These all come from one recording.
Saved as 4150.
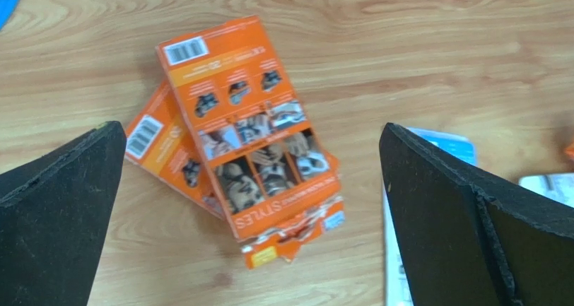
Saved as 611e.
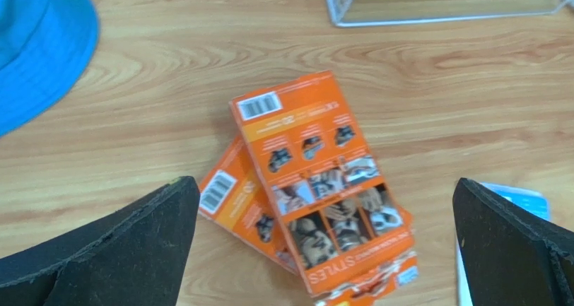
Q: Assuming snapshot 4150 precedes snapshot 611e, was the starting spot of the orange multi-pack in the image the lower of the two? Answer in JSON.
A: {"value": "no"}
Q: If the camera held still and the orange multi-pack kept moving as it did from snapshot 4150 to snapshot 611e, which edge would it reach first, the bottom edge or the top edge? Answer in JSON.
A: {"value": "the bottom edge"}
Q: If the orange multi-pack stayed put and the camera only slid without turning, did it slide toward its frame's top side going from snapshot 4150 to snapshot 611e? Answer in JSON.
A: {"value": "yes"}
